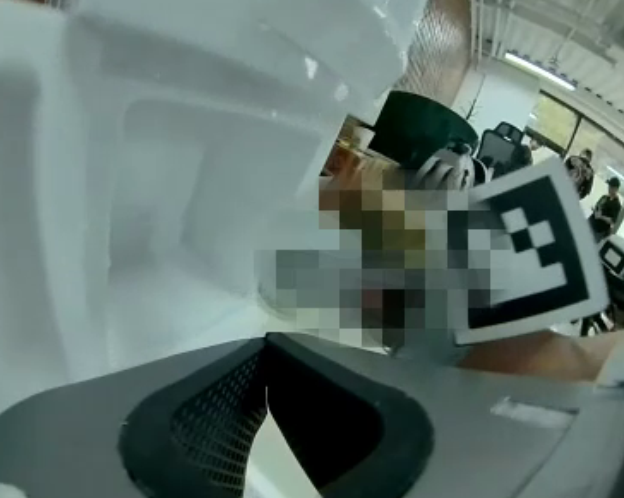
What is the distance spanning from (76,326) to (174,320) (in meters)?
0.198

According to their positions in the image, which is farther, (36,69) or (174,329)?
(174,329)

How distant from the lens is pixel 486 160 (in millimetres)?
2521

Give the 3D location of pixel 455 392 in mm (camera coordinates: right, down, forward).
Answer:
(40, 40, 68)

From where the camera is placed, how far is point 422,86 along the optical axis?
210.1 cm

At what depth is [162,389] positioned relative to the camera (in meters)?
0.063

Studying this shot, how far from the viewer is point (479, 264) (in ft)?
0.381

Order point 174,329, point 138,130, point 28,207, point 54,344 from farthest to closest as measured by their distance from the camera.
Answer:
point 174,329 → point 138,130 → point 54,344 → point 28,207

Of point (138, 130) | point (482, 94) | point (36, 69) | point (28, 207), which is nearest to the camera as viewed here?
point (36, 69)

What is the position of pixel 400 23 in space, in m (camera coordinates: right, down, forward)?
(0.099, -0.212, 0.194)

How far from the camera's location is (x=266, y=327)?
1.511ft

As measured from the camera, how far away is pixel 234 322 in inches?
14.98

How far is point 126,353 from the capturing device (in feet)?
0.785

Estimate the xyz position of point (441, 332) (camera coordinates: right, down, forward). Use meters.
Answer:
(0.065, 0.043, 0.129)

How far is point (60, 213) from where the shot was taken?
0.237ft

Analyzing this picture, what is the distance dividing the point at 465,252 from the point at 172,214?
15.42 inches

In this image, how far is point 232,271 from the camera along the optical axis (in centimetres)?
37.8

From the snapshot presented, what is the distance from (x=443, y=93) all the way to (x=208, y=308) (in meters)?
3.841

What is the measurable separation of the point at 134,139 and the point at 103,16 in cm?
26.0

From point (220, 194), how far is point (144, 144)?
0.134m

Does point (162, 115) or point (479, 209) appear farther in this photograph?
point (162, 115)

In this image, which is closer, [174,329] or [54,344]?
[54,344]

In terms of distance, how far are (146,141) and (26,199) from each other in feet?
0.865
